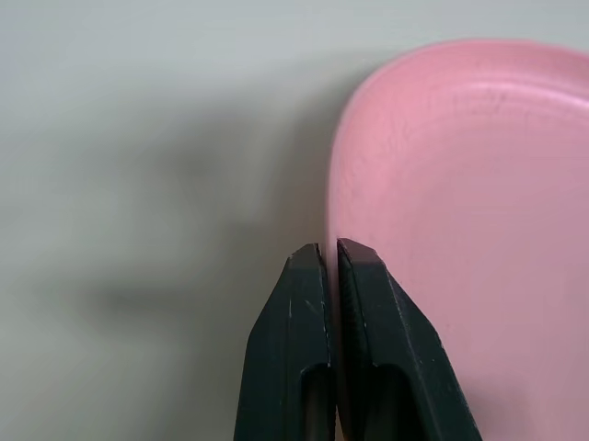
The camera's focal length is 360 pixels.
[INFO] the spot at pixel 307,264 distance to camera (mm): 80
[INFO] the spot at pixel 188,286 distance to camera (mm): 112
[INFO] depth reading for the spot at pixel 412,165 (mm): 135
